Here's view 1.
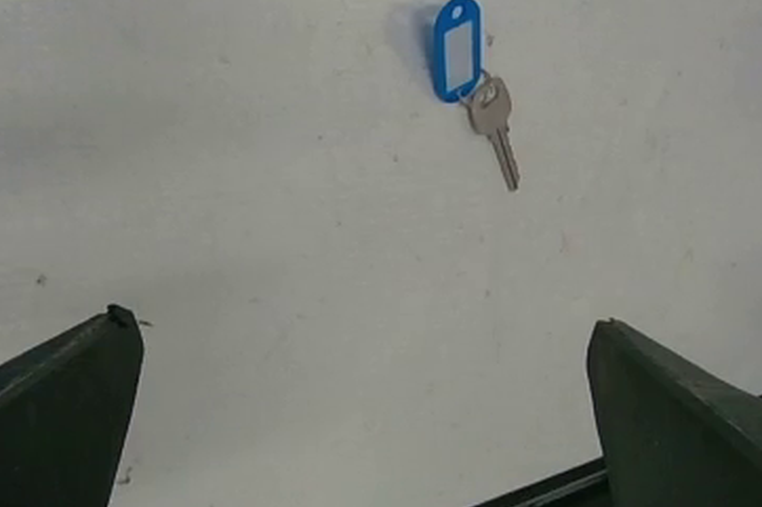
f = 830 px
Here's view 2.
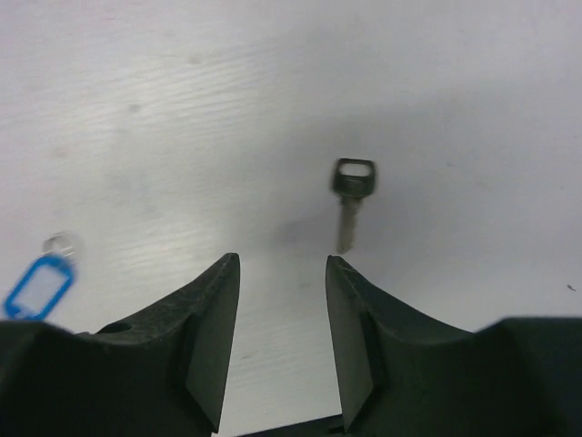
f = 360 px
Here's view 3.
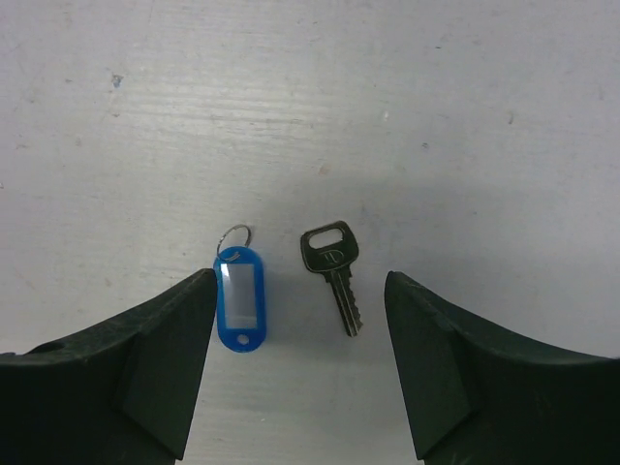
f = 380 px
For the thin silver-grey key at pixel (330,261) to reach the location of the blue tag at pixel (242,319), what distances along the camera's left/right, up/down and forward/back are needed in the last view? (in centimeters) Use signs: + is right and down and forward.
(-4.0, 2.7, 0.3)
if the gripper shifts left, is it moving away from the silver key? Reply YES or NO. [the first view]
YES
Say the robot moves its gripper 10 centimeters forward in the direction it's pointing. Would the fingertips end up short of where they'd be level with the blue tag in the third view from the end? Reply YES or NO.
YES
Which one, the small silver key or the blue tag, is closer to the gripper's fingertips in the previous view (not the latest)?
small silver key
